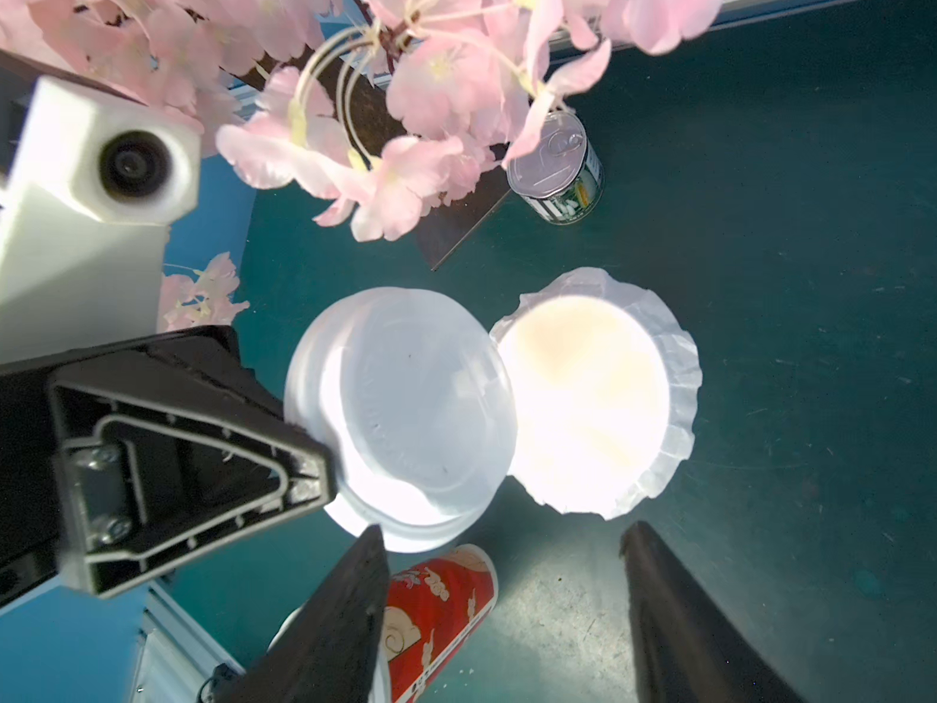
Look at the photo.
Q: What's the straight-line gap from fingertip to the small grey can at (556, 170), in mm? No need to be exact. Tell me briefly.
A: About 315 millimetres.
Q: Is the crinkled leak-proof paper at (677, 385) less than 50 millimetres from where the fingers end?
A: nope
Q: How far above or below the gripper's pointing line is the white plastic lid at (413, 411) in the wrist camera image, in mm? No need to be exact. Tell me briefly.
A: Jog 10 millimetres up.
